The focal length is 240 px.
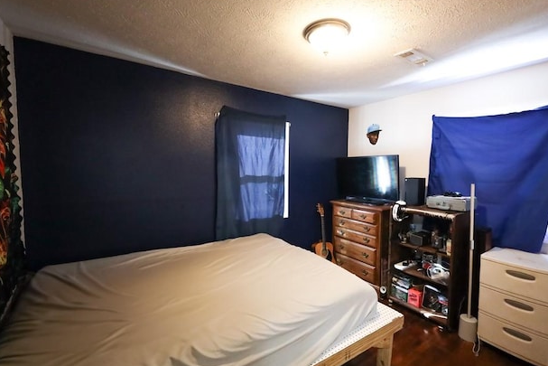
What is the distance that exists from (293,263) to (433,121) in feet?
6.96

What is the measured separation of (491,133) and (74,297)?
3.37 m

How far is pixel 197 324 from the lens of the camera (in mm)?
1150

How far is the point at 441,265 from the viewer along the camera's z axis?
2.28 m

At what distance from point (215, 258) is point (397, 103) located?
2718 millimetres

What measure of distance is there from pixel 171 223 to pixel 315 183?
6.12 feet

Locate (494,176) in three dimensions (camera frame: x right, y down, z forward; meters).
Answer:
(1.97, -0.05, 2.14)

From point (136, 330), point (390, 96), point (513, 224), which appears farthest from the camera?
point (390, 96)

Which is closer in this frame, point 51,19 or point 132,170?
point 51,19

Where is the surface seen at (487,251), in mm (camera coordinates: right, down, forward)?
(1816, 587, 2031)

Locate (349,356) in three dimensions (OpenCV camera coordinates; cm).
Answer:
(44, 100, 137)

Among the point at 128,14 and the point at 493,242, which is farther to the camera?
the point at 493,242

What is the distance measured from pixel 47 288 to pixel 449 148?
343cm

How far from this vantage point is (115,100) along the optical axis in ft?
6.74

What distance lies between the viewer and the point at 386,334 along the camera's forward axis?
60.1 inches

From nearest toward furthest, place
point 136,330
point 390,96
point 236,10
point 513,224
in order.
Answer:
point 136,330, point 236,10, point 513,224, point 390,96

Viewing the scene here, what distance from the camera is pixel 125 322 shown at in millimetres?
1161

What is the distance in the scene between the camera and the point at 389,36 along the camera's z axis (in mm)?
1593

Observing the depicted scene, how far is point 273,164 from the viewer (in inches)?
111

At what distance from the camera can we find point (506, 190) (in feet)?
6.78

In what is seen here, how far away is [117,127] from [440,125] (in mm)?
3098

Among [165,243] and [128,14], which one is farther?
[165,243]

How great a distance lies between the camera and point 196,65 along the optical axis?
6.96ft
